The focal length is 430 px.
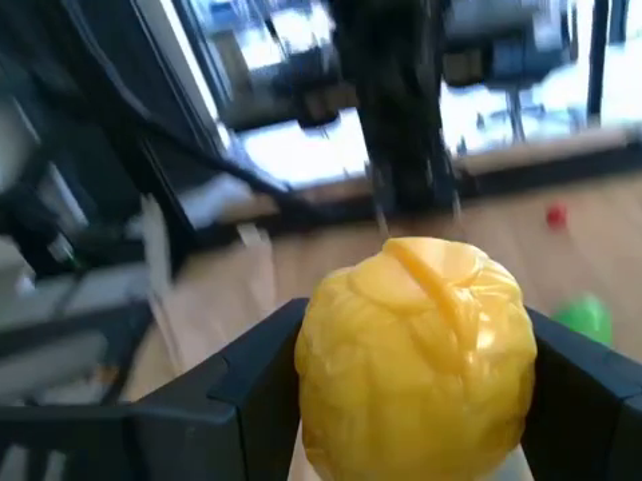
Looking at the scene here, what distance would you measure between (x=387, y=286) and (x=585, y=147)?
675mm

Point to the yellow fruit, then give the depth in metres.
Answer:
[416,350], 0.075 metres

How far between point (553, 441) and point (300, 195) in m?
0.579

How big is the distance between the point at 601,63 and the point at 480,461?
2.931 m

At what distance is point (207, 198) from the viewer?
0.715 meters

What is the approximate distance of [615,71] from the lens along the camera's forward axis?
8.647ft

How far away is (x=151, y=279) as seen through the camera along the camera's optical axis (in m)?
0.629

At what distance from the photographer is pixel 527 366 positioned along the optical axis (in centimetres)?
7.7

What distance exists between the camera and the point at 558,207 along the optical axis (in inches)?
20.72

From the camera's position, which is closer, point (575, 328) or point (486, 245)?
point (575, 328)

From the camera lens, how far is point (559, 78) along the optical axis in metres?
2.436

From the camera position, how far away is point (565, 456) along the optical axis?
69 millimetres

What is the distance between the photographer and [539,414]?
3.03 inches

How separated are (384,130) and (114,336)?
441mm

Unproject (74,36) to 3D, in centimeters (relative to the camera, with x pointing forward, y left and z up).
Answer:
(51.0, 27.3, 22.8)

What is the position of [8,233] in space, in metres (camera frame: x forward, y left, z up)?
(0.743, 0.498, 0.012)

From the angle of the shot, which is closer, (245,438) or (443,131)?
(245,438)

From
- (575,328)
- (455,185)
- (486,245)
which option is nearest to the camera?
(575,328)
